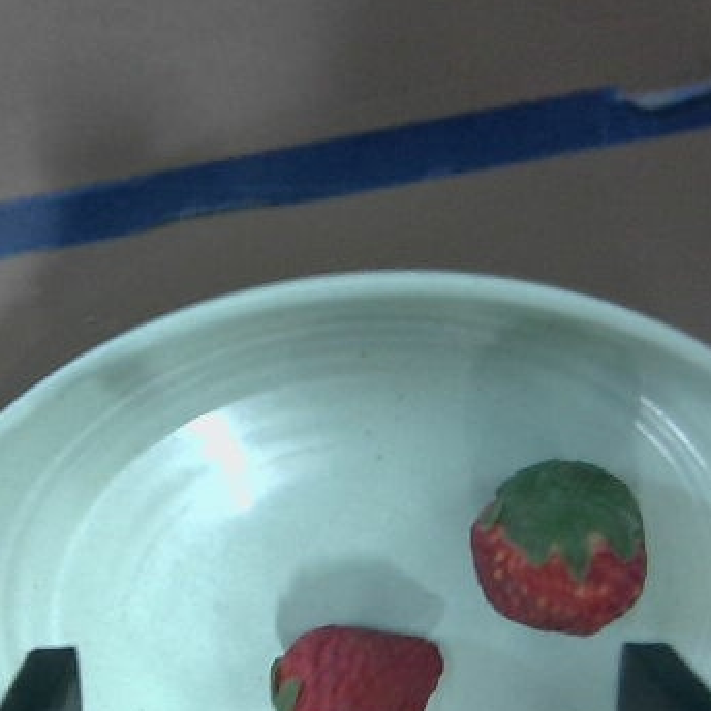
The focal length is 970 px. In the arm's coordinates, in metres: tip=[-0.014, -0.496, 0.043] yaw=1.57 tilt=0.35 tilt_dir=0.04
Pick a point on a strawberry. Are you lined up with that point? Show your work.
Strawberry: at (352, 687)
Spot straight below the gripper: (335, 519)
Error right in the image ≈ 0.003 m
Error up in the image ≈ -0.032 m
Image right, in the arm's axes = (cos(yaw), sin(yaw)) = (cos(1.57), sin(1.57)) = (0.001, 1.000)
Image up, in the arm's axes = (-sin(yaw), cos(yaw)) = (-1.000, 0.001)
Move = error right · image right + error up · image up = 0.003 · (0.001, 1.000) + (-0.032) · (-1.000, 0.001) = (0.032, 0.003) m
New position = tip + move = (-0.014, -0.496) + (0.032, 0.003) = (0.018, -0.493) m
Length of the move = √(0.032² + 0.003²) = 0.032 m
Lined up (within 0.02 m)? 0.032 ≥ 0.02, so no
